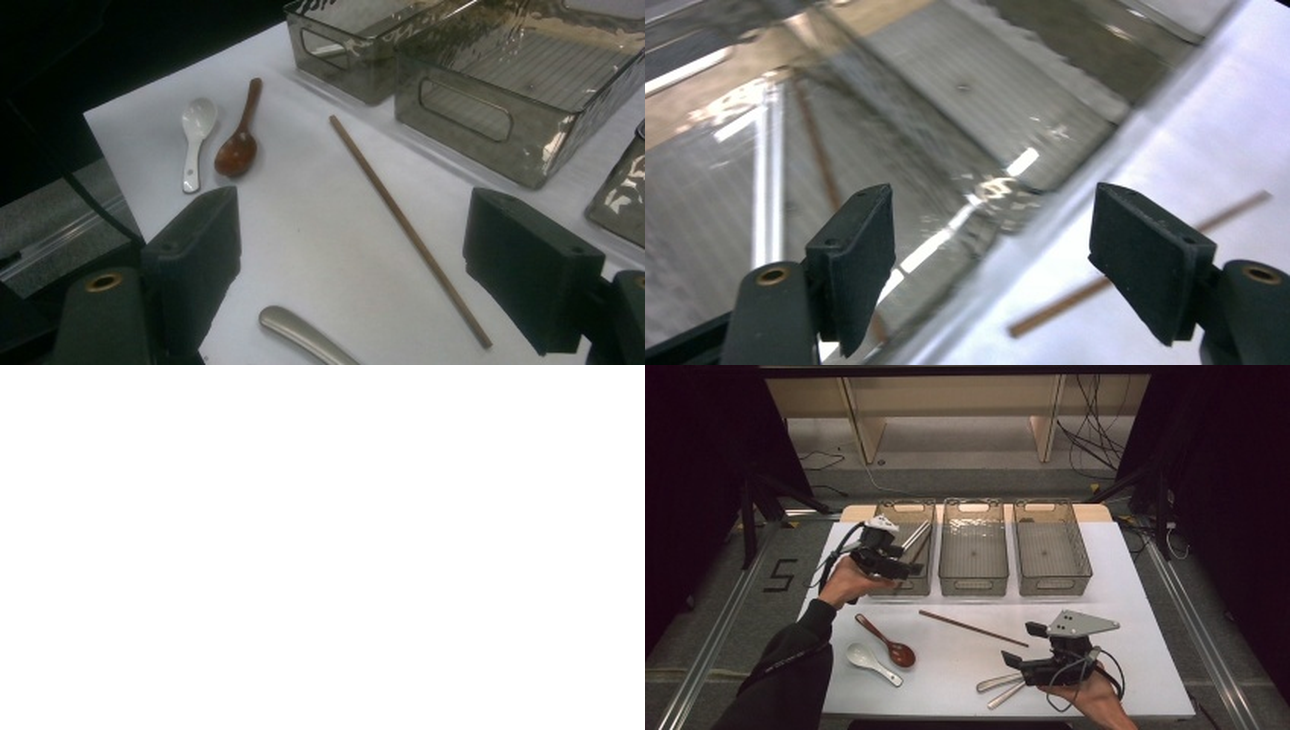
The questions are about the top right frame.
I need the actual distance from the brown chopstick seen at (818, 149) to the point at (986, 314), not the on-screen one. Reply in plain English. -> Roughly 7.0 in in a straight line.
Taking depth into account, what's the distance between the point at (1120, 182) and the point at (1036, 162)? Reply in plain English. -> My estimate is 2.8 in.
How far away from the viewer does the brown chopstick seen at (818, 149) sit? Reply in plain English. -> Roughly 10.3 in.
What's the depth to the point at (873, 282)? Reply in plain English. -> Estimated at 3.3 in.
